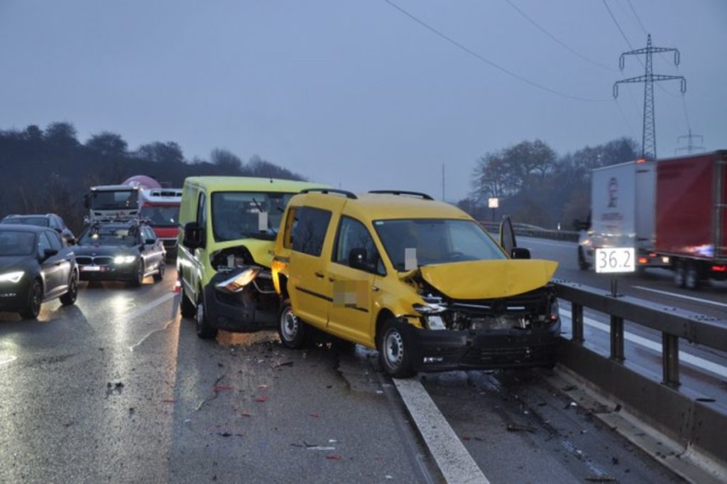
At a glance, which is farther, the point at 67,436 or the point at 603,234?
the point at 603,234

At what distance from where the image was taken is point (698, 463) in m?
5.22

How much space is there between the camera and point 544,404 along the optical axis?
7.27m

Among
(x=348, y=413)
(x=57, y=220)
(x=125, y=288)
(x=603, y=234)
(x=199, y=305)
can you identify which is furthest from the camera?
(x=57, y=220)

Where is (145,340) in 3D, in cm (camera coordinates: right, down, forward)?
(-296, 133, 1086)

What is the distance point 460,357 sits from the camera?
746 cm

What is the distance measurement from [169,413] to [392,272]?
2598 mm

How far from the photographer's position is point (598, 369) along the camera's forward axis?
729 cm

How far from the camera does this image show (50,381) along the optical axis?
8.06m

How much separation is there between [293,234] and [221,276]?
44.0 inches

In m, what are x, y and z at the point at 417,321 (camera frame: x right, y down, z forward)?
(0.51, 0.76, 7.63)

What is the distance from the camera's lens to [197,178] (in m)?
13.1

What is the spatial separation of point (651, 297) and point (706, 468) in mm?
13136

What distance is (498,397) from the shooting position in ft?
24.9

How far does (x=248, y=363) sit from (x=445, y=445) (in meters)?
3.87

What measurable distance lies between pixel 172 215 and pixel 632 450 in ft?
90.2

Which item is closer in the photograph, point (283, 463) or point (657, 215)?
point (283, 463)

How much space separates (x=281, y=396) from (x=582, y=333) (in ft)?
10.1

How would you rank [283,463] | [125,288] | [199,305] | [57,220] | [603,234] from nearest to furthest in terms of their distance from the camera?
[283,463]
[199,305]
[125,288]
[603,234]
[57,220]

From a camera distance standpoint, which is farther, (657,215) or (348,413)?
(657,215)

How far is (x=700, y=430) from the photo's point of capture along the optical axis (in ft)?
17.3

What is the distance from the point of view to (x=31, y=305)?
1266cm

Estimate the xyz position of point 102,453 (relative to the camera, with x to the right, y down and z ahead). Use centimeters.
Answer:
(-185, 149, 566)
